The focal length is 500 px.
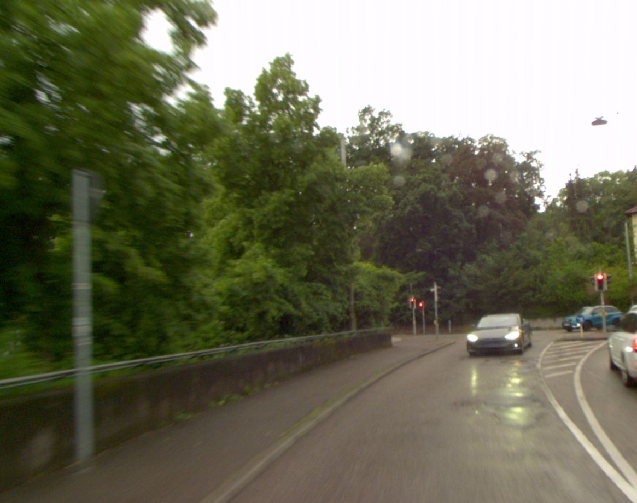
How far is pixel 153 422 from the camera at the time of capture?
719 cm

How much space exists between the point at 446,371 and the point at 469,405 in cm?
520

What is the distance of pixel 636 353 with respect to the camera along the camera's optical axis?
7.35m

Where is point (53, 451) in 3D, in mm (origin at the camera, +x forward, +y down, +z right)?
(5453, 2033, -2572)

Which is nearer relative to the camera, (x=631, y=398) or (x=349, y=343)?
(x=631, y=398)

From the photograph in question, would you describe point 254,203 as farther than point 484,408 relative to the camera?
Yes

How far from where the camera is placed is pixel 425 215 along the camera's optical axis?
5256cm

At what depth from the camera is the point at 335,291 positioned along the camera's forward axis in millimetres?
19364

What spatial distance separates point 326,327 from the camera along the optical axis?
740 inches

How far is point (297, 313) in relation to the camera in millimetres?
15963

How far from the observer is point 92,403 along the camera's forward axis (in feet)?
20.0

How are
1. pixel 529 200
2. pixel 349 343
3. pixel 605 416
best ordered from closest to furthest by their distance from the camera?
1. pixel 605 416
2. pixel 349 343
3. pixel 529 200

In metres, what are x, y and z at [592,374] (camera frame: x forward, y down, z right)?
(11.03, 2.99, 6.81)

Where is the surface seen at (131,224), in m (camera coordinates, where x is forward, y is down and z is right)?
(9.69, -0.40, -3.09)

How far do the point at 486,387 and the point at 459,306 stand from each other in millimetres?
38542

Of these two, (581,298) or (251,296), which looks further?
(581,298)

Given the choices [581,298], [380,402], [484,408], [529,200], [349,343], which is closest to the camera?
[484,408]

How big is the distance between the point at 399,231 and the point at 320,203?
3287 cm

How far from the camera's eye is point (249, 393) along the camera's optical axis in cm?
1020

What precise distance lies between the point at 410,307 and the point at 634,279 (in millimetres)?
21192

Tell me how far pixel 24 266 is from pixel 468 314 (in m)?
44.1

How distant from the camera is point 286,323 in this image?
16.2m

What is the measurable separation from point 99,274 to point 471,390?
293 inches
